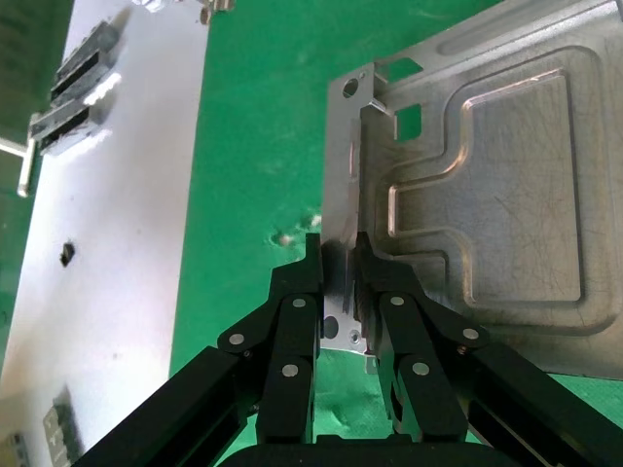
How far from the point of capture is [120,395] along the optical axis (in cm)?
32.4

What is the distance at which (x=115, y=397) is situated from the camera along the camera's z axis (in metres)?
0.326

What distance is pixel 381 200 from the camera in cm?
17.2

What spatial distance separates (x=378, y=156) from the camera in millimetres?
175

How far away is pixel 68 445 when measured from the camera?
1.127 feet

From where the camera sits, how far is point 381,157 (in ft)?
0.575
